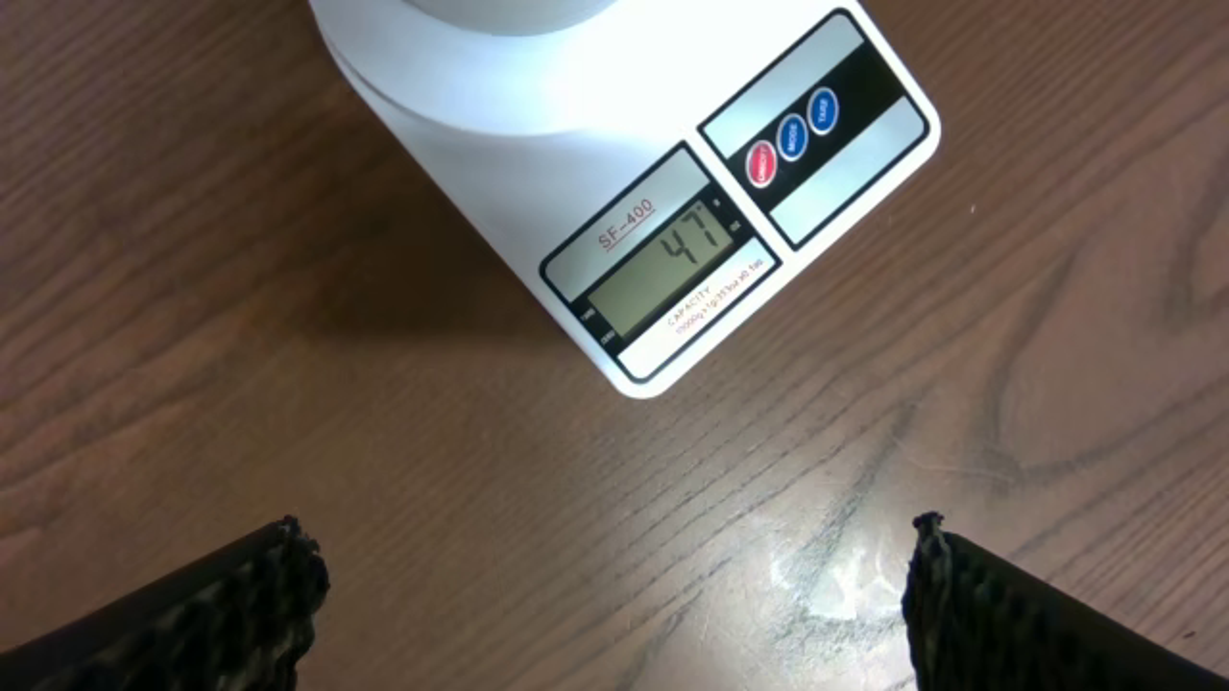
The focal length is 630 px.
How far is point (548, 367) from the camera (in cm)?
23.4
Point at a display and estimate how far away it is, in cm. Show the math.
Pixel: (676, 256)
Opposite edges: (604, 315), (717, 220)
Size in pixels = √((717 − 604)² + (315 − 220)²) = 148 px
Actual size ≈ 5.1 cm
Distance from the camera = focal length × actual size ÷ size in pixels = 630 × 5.1 ÷ 148 = 21.7 cm
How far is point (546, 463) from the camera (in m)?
0.234
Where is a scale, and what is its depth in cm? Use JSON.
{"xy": [663, 141], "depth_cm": 21.3}
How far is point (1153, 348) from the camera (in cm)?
24.1
